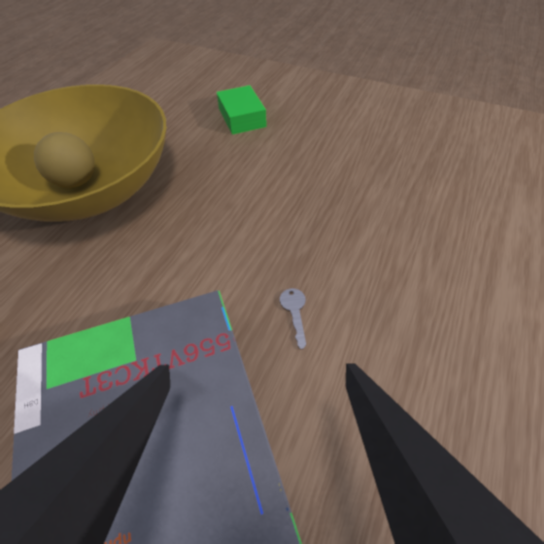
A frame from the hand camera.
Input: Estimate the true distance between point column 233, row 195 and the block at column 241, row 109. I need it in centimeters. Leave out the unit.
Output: 12.2
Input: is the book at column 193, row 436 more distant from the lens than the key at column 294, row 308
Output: no
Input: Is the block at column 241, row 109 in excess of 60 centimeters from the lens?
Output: no
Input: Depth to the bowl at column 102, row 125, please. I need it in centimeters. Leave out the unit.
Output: 40.7
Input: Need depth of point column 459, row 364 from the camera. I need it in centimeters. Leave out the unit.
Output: 26.2
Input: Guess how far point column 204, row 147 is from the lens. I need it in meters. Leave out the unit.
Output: 0.419
